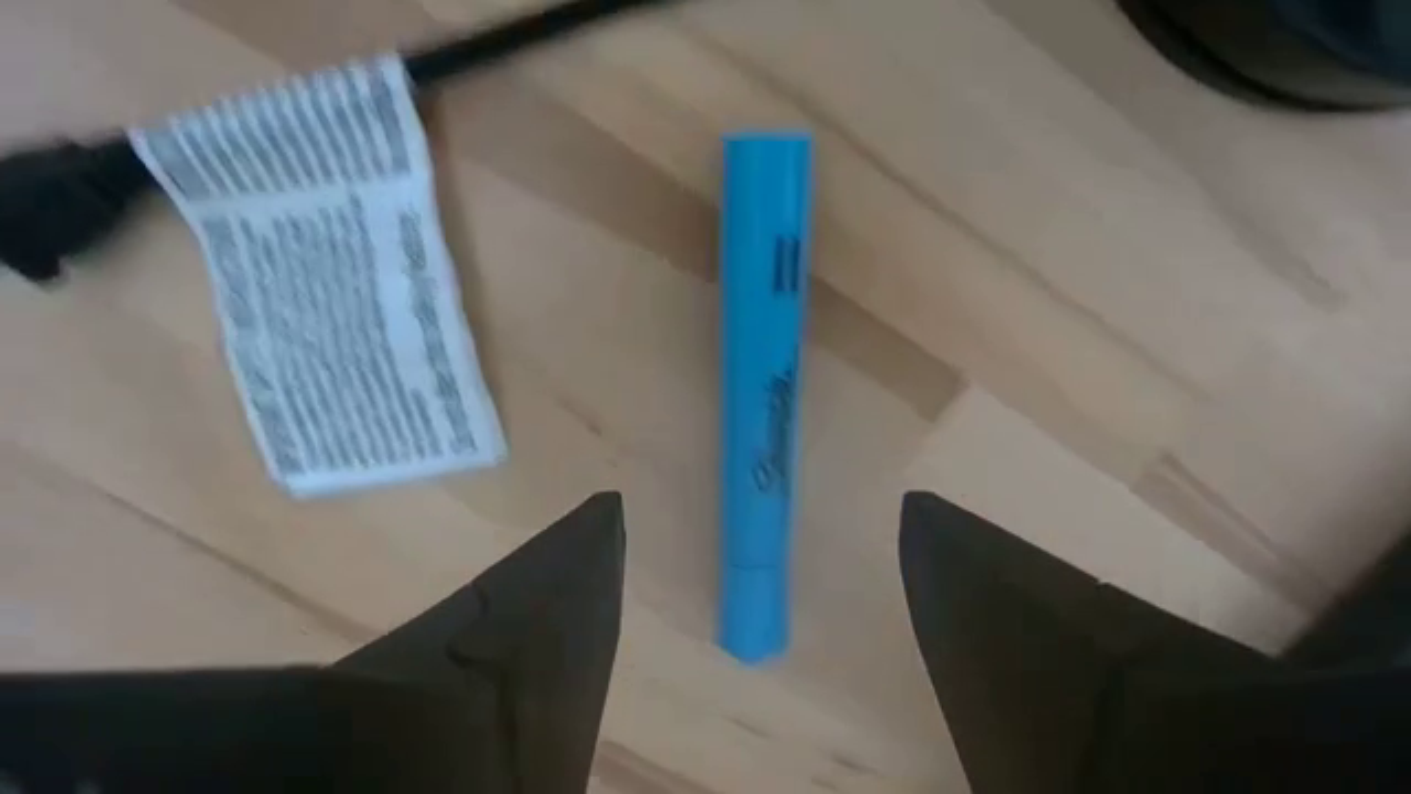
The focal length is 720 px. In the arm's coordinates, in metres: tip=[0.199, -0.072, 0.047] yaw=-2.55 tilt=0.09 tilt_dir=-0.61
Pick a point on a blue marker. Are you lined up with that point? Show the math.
Blue marker: pixel (763, 395)
Going straight down, the gripper lands at: (756, 431)
Offset right in the image: about 0.001 m
Offset up in the image: about 0.008 m
Image right, in the arm's axes = (cos(yaw), sin(yaw)) = (cos(-2.55), sin(-2.55)) = (-0.830, -0.558)
Image up, in the arm's axes = (-sin(yaw), cos(yaw)) = (0.558, -0.830)
Move = offset right * image right + offset up * image up = 0.001 * (-0.830, -0.558) + 0.008 * (0.558, -0.830) = (0.004, -0.007) m
Goal = tip + move = (0.199, -0.072) + (0.004, -0.007) = (0.203, -0.079) m
Distance to move = sqrt(0.004^2 + (-0.007)^2) = 0.008 m
Lined up (within 0.02 m)? 0.008 < 0.02, so yes
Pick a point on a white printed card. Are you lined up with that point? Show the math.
White printed card: pixel (342, 276)
Going straight down, the gripper lands at: (756, 431)
Offset right in the image: about -0.088 m
Offset up in the image: about 0.032 m
Image right, in the arm's axes = (cos(yaw), sin(yaw)) = (cos(-2.55), sin(-2.55)) = (-0.830, -0.558)
Image up, in the arm's axes = (-sin(yaw), cos(yaw)) = (0.558, -0.830)
Move = offset right * image right + offset up * image up = -0.088 * (-0.830, -0.558) + 0.032 * (0.558, -0.830) = (0.091, 0.023) m
Goal = tip + move = (0.199, -0.072) + (0.091, 0.023) = (0.290, -0.049) m
Distance to move = sqrt(0.091^2 + 0.023^2) = 0.094 m
Lined up (within 0.02 m)? 0.094 >= 0.02, so no
